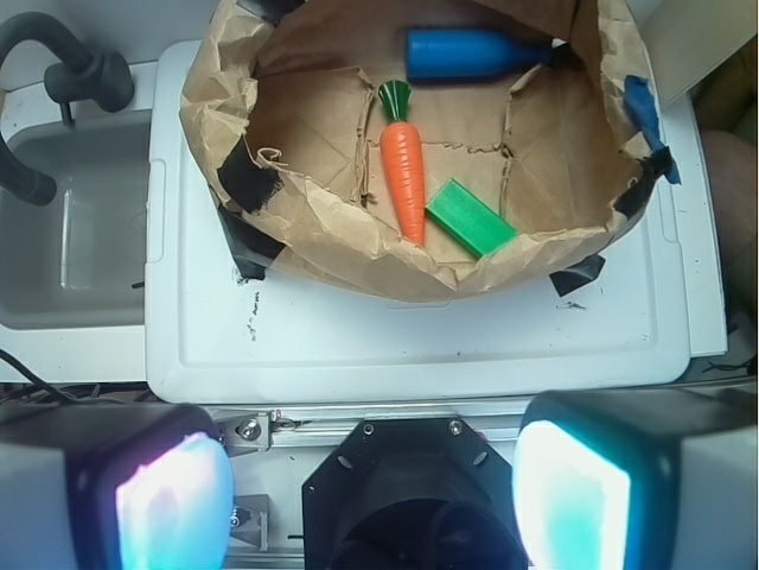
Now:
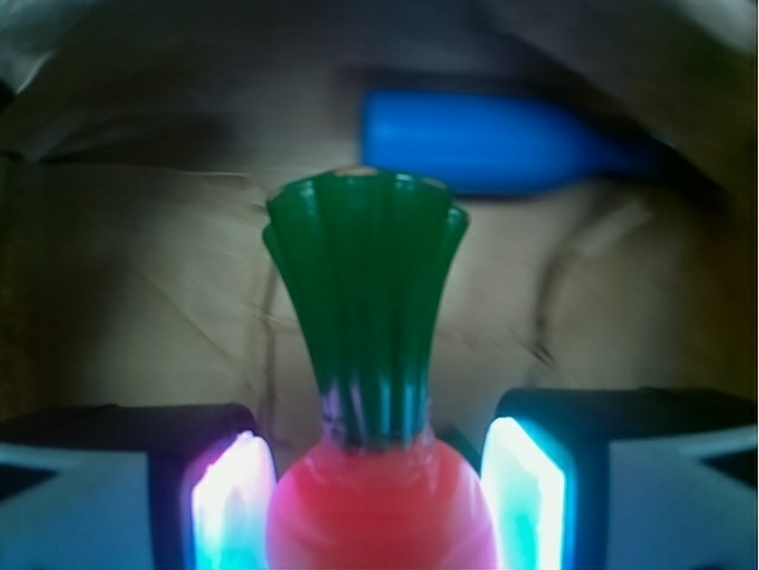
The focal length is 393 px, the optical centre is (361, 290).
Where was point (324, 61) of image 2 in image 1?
[388, 23]
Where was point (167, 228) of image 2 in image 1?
[317, 101]
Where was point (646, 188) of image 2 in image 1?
[553, 70]
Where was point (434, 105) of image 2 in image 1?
[437, 34]
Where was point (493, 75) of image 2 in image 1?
[464, 23]
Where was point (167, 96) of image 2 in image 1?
[320, 43]
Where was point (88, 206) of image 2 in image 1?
[280, 94]
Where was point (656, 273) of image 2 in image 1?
[567, 112]
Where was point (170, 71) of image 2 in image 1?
[325, 29]
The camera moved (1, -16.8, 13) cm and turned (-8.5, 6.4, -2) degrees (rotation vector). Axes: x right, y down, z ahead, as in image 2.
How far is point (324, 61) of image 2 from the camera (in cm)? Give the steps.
In image 1: (388, 23)
Lens distortion: too large to triangulate
Estimated depth ≈ 12.5 cm
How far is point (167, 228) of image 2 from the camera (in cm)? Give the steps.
In image 1: (317, 101)
Lens distortion: small
Corrected for the turn = (317, 101) rotated by (8.5, -6.4, 2) degrees = (274, 16)
Parallax in y = 16 - 228 = -212 px
Pixels from centre = 16 - 290 = -274 px
Depth = (focal length * move down - pixels from centre * move ahead) / parallax = (393 * (-16.8) - (-274) * 13) / (-212) = (-6602.4 - (-3562)) / (-212) = -3040.4 / (-212) = 14.3 cm
